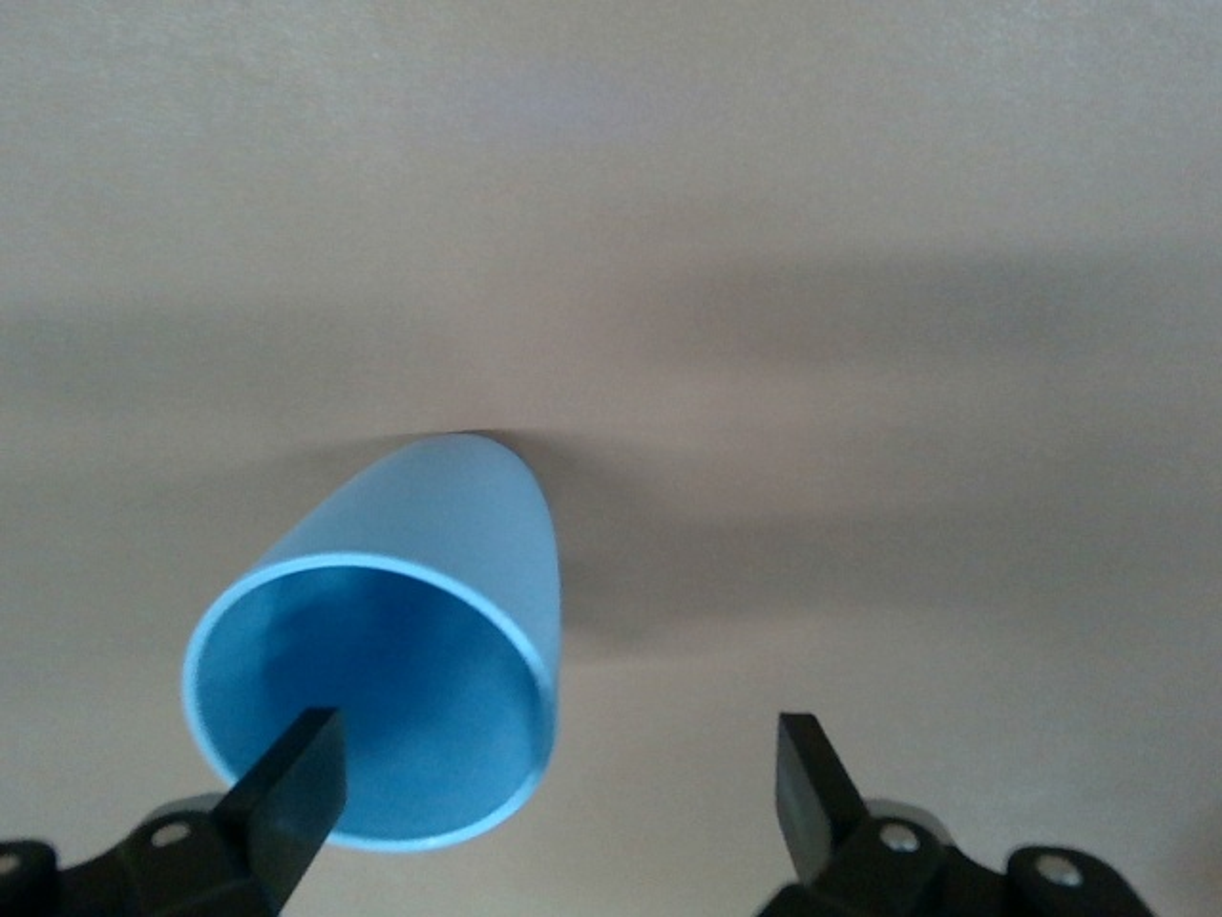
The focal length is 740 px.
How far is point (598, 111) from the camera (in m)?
0.206
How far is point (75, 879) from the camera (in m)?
0.103
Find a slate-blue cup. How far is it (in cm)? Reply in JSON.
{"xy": [405, 610], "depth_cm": 23.6}
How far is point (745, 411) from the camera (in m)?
0.239
